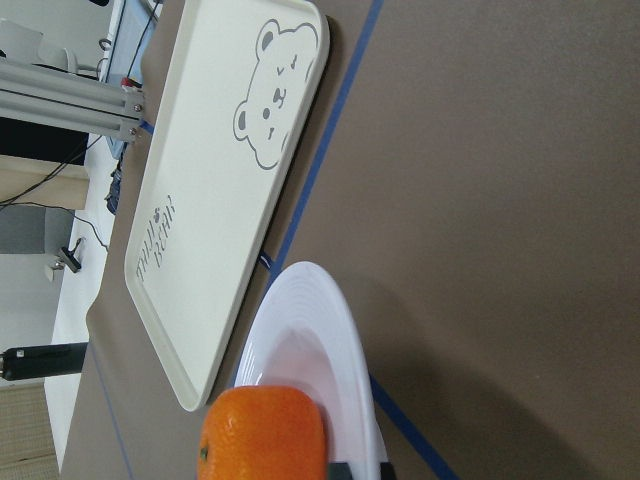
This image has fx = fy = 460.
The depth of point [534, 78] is 21.4 cm.
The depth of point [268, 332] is 26.4 cm.
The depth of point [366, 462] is 13.1 cm.
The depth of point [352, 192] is 30.3 cm.
